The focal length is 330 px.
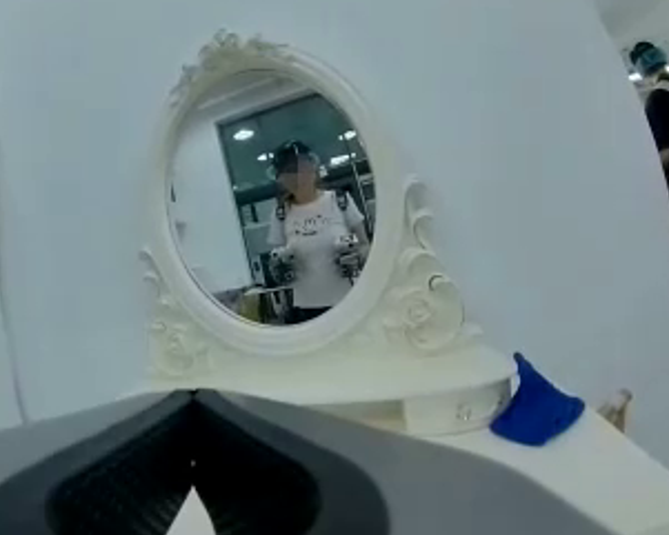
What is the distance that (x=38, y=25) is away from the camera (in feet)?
2.247

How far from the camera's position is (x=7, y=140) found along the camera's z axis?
2.358 feet

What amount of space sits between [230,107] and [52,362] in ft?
2.980

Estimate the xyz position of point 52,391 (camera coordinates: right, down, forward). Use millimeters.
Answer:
(-810, 427, 761)

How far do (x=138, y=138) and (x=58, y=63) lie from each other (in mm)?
494

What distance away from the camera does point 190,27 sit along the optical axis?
0.667m

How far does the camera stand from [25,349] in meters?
0.757

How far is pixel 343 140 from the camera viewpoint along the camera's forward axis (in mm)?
677

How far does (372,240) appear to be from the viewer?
68.0 centimetres

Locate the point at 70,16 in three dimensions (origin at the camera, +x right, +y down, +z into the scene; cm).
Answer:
(-79.6, -84.8, 67.8)

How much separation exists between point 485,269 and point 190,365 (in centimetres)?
62.5

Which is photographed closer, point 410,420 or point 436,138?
point 410,420

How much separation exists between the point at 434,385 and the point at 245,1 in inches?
35.32

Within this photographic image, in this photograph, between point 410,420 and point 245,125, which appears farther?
point 245,125

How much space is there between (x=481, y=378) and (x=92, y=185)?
0.957 meters

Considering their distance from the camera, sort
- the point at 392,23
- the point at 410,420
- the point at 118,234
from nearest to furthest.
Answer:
the point at 410,420, the point at 392,23, the point at 118,234

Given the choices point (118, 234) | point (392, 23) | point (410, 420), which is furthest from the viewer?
point (118, 234)

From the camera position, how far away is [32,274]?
739mm

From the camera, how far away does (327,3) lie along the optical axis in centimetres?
65.1

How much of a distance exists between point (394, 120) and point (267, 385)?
56.7 centimetres

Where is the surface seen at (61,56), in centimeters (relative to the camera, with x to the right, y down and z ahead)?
(-81.4, -68.7, 68.8)

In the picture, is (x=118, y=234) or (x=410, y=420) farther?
(x=118, y=234)

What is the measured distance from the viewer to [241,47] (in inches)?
24.44
